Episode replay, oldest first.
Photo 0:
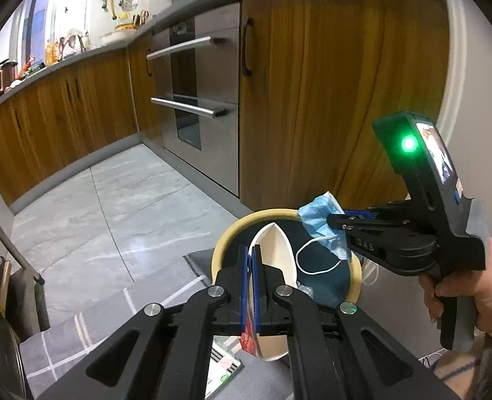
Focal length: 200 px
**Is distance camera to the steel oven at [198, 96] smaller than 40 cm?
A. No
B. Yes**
A.

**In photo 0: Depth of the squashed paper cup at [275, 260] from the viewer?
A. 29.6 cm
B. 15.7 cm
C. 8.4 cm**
B.

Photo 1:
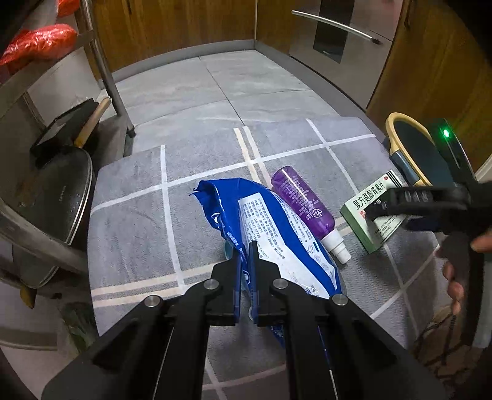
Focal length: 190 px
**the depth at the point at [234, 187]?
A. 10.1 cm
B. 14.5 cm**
B.

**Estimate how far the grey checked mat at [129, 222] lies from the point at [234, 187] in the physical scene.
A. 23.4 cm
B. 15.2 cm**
B.

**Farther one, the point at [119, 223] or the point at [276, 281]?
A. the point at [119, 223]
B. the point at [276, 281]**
A.

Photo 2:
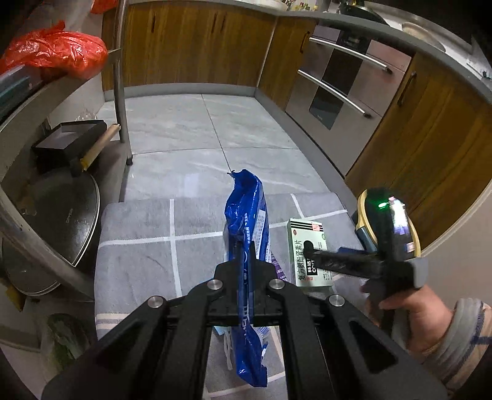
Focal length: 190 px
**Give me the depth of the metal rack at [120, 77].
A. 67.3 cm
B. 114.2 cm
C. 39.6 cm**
C.

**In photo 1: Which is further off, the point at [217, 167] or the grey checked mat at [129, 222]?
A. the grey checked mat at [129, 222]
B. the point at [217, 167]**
B.

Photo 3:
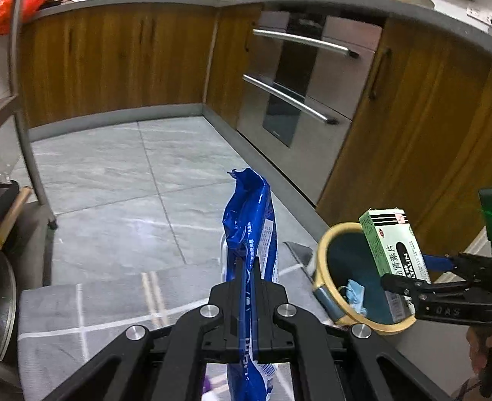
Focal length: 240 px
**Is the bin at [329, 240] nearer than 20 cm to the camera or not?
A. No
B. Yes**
A.

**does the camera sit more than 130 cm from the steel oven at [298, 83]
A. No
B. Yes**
A.

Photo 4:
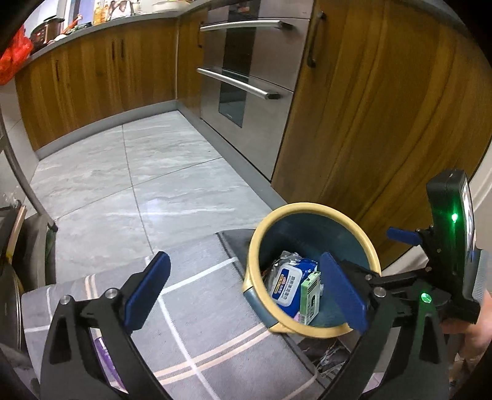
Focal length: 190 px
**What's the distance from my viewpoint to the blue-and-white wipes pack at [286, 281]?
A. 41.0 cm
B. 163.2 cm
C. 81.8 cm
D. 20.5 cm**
A.

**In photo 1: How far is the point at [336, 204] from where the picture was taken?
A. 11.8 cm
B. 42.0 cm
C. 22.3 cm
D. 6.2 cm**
C.

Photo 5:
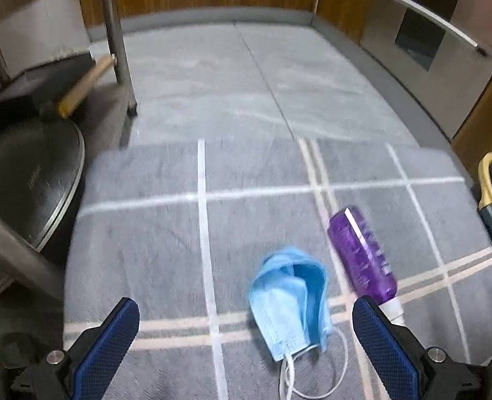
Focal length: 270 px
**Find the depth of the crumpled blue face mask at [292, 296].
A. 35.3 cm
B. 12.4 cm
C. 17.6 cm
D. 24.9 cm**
C.

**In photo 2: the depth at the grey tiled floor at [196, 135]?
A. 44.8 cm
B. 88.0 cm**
B.

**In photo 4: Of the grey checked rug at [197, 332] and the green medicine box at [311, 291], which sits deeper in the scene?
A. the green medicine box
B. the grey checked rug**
A.

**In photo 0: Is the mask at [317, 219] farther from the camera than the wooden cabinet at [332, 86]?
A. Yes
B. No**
B.

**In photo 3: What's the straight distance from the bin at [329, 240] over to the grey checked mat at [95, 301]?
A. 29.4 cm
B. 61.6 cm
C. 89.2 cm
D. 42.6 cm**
D.

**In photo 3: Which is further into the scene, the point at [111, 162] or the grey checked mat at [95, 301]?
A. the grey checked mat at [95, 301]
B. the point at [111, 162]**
B.

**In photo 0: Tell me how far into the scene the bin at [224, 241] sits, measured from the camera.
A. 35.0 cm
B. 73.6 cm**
A.

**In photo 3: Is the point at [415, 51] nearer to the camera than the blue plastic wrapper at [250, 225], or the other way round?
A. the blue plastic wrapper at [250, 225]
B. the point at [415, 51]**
A.

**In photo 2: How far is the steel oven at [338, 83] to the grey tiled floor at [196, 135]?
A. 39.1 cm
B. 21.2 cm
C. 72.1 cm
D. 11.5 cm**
C.

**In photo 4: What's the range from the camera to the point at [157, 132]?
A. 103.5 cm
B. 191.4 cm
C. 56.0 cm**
A.

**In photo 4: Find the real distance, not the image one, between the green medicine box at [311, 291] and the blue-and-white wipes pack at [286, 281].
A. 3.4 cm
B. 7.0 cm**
B.

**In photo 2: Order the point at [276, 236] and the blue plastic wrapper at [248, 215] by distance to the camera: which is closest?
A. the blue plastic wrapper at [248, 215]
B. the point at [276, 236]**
A.

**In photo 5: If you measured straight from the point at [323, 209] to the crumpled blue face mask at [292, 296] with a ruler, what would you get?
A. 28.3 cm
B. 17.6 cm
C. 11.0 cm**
C.

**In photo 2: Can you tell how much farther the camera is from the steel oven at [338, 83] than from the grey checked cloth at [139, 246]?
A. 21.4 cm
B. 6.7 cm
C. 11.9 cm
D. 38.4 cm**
D.

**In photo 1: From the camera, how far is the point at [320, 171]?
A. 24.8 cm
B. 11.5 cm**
A.

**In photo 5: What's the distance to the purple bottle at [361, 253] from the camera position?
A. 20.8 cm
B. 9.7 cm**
A.

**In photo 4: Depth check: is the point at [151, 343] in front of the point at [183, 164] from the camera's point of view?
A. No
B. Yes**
B.

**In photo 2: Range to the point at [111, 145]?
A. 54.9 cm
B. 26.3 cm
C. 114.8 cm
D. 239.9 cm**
A.

